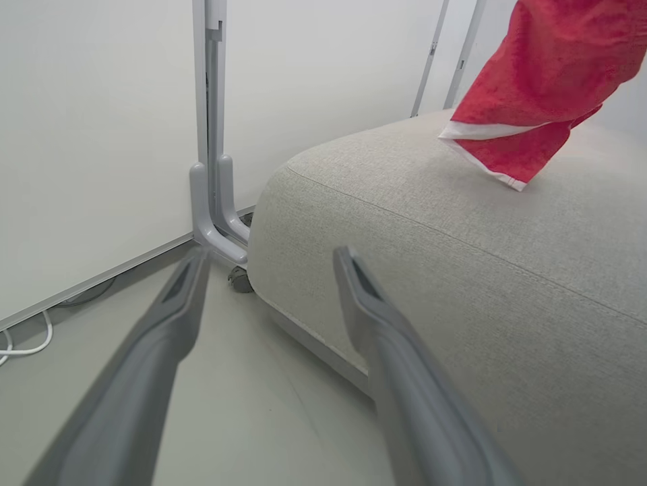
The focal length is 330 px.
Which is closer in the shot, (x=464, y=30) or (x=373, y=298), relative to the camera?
(x=373, y=298)

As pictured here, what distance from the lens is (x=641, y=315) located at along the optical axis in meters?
0.290

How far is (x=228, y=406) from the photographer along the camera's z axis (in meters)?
0.502

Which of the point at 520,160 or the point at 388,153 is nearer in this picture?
the point at 520,160

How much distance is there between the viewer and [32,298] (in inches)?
18.84

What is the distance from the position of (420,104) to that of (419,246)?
51.69 inches

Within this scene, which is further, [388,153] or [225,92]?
[225,92]

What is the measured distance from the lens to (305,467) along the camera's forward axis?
0.455m

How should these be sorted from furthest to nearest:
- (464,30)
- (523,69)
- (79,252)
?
(464,30)
(79,252)
(523,69)

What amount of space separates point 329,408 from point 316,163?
1.257 ft

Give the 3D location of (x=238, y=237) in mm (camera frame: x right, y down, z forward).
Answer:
(-206, -14, 780)

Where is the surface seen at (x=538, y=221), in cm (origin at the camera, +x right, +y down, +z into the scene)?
(21.9, -2.2, 35.9)

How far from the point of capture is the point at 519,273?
0.325m

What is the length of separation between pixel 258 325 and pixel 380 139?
410mm

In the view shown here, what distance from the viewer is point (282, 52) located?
0.719m

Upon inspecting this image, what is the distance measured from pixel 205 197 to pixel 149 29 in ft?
1.106

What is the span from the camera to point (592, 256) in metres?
0.326

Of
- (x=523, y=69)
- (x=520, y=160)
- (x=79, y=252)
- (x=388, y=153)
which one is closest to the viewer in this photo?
(x=523, y=69)

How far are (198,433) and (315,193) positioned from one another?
0.383 m

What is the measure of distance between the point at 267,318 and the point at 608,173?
603mm

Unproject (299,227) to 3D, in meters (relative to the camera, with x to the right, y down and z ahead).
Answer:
(-0.032, -0.022, 0.442)

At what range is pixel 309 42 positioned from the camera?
769 millimetres

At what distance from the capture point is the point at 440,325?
0.363 m
